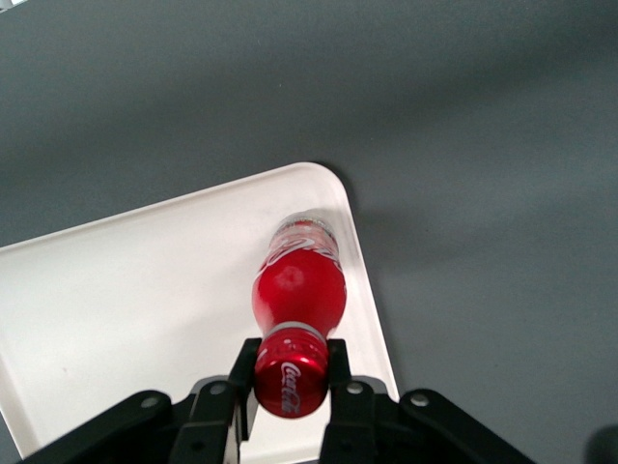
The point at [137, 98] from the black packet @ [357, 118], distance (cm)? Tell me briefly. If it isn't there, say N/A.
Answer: N/A
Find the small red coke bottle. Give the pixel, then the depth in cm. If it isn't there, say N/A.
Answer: [297, 285], 17.3 cm
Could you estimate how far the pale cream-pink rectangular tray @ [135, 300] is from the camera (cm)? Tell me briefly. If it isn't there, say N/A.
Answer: Roughly 33.0 cm.
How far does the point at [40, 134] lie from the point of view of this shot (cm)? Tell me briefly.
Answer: About 30.8 cm.
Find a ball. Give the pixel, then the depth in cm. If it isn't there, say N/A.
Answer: N/A
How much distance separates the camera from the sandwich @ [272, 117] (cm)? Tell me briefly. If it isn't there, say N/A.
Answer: N/A
